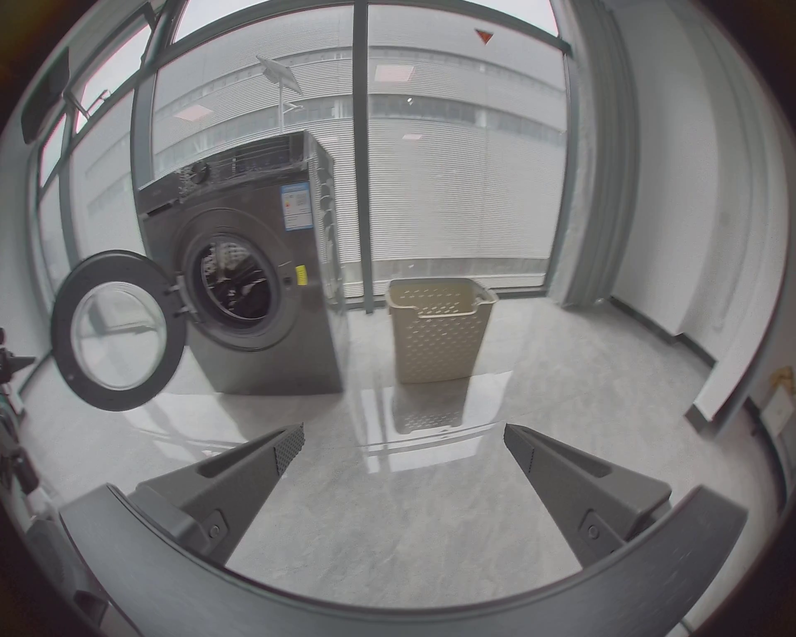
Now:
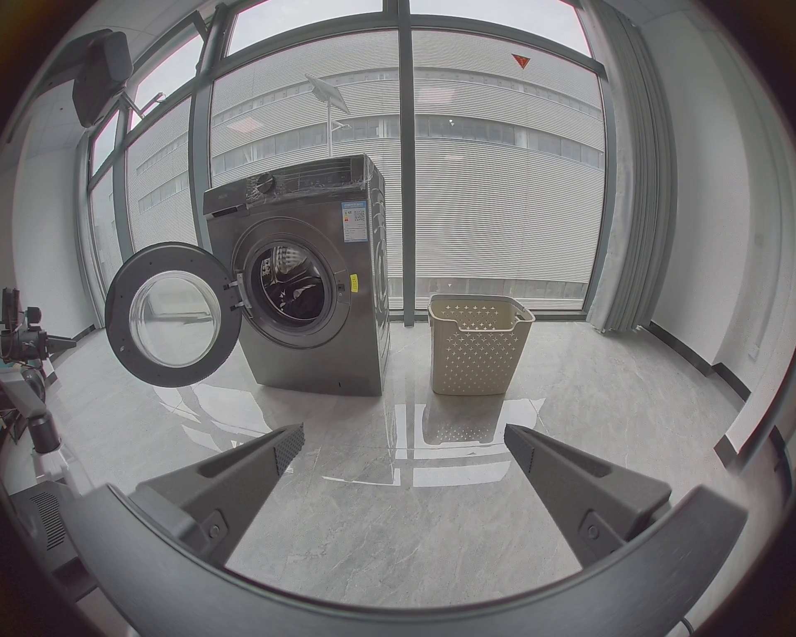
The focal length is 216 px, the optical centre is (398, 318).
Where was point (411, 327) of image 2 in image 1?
[372, 314]
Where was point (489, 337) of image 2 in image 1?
[450, 321]
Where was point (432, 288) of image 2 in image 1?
[393, 270]
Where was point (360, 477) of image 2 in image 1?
[330, 480]
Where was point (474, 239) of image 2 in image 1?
[433, 220]
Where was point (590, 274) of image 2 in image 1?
[550, 250]
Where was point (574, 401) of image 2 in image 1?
[541, 379]
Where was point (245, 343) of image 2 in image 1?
[196, 350]
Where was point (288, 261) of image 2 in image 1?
[235, 256]
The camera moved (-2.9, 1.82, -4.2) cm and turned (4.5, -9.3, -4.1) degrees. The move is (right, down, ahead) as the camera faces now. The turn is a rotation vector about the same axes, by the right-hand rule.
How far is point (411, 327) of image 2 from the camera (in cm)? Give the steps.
In image 1: (372, 314)
Lens distortion: small
Corrected for the turn = (372, 314) rotated by (-4.5, 9.3, 4.1) degrees = (407, 330)
Disparity in x = 407 - 411 = -4 px, too small to triangulate
Estimated depth ≈ 137.3 cm
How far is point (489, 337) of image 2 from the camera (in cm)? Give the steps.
In image 1: (450, 321)
Lens distortion: small
Corrected for the turn = (450, 321) rotated by (-4.5, 9.3, 4.1) degrees = (488, 344)
Disparity in y = 344 - 337 = 7 px, too small to triangulate
Estimated depth ≈ 69.0 cm
